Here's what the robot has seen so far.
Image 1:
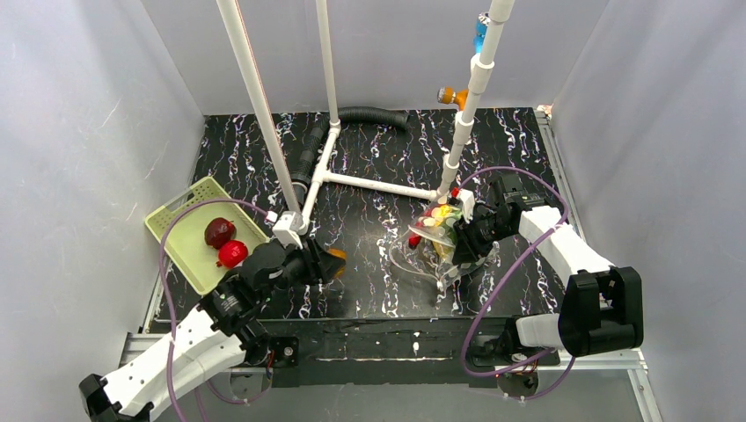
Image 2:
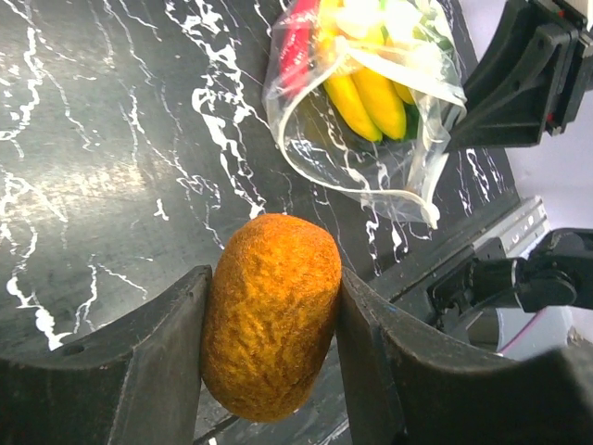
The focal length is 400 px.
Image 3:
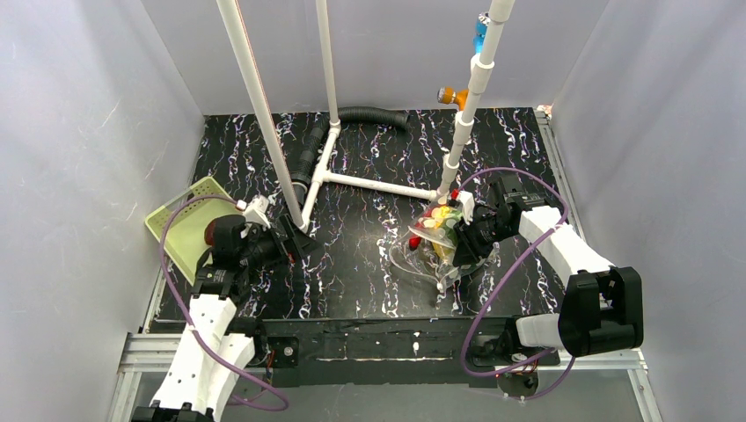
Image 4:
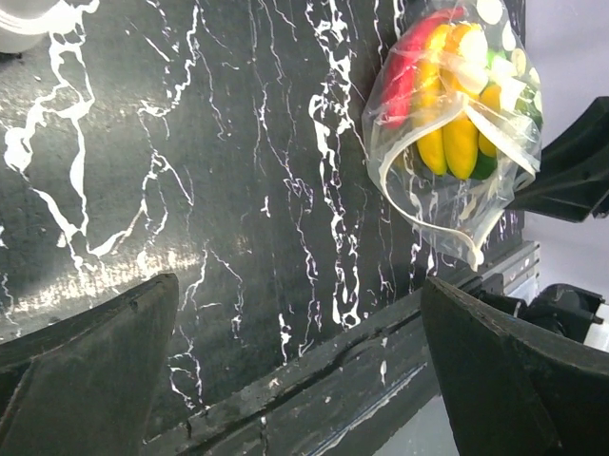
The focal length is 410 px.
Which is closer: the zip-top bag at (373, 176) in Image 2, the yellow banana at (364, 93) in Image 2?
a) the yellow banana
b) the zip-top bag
a
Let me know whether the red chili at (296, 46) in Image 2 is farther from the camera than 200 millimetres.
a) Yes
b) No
a
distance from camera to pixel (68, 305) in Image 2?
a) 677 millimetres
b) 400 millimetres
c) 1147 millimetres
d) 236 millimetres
d
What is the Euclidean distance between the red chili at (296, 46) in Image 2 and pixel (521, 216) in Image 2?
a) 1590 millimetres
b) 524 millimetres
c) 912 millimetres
b
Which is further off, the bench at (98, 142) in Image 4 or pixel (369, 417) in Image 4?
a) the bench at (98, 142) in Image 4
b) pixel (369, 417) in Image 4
b
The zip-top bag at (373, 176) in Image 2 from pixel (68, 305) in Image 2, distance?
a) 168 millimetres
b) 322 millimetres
b
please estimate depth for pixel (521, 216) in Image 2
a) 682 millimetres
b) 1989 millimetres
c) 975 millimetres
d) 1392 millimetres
a
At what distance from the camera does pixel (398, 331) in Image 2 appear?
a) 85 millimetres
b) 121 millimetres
a
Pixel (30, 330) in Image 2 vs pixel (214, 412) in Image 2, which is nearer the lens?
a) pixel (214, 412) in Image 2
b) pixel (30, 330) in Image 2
b
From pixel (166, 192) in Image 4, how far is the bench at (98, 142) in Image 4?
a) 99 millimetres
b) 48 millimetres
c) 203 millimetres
b
